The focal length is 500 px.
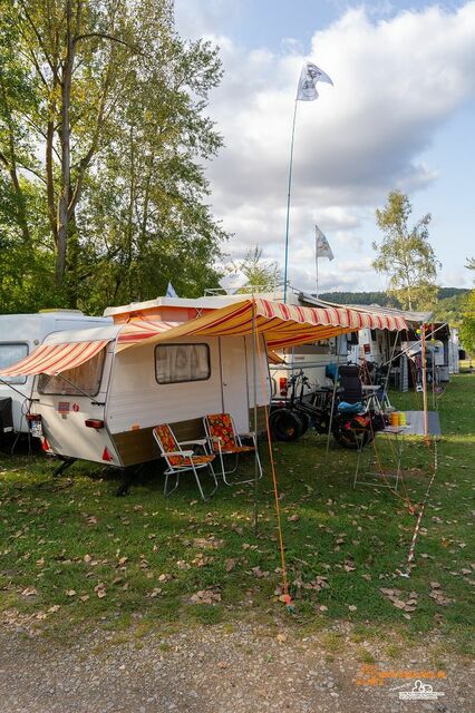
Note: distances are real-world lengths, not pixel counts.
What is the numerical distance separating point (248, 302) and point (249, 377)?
12.4 feet

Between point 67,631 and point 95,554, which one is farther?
point 95,554

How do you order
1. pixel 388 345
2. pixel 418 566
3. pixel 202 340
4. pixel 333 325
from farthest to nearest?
pixel 388 345, pixel 202 340, pixel 333 325, pixel 418 566

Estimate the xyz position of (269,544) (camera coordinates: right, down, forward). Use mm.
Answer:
(298, 1759, 4668)

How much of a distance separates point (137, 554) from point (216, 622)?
1343 millimetres

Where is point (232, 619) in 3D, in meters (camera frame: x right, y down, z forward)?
(-0.04, 1.85, 3.50)

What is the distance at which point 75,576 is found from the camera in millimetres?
4180

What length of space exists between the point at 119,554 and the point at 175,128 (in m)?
15.9

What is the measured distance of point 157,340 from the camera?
18.8 ft

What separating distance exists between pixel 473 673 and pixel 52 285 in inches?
523

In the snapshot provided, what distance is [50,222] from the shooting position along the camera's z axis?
16.4m

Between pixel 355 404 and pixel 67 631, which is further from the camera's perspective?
pixel 355 404

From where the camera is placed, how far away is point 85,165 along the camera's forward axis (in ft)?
53.9

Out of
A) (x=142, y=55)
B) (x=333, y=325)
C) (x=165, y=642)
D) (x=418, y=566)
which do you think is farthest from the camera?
(x=142, y=55)

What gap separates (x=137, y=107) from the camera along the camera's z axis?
53.0 feet

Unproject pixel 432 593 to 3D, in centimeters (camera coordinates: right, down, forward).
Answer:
(148, 180, 379)

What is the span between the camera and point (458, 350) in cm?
3022

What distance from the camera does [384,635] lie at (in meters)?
3.25

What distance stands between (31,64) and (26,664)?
17.0m

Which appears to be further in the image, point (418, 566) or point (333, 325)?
point (333, 325)

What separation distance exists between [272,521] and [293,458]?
9.43 ft

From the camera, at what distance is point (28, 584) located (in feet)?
13.4

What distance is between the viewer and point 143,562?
439 centimetres
